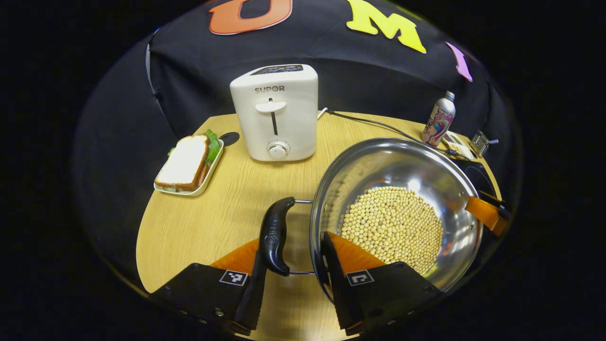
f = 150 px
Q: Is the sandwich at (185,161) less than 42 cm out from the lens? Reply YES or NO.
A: YES
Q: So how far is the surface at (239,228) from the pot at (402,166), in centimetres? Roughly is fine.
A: ~26 cm
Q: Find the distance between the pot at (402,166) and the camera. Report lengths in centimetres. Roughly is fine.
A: ~20 cm
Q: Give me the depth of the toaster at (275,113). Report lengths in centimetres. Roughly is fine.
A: ~18 cm
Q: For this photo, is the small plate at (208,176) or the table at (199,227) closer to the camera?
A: the table
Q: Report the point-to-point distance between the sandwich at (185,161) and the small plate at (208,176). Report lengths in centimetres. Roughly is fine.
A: ~6 cm
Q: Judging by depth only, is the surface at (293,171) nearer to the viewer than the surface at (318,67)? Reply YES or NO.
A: YES
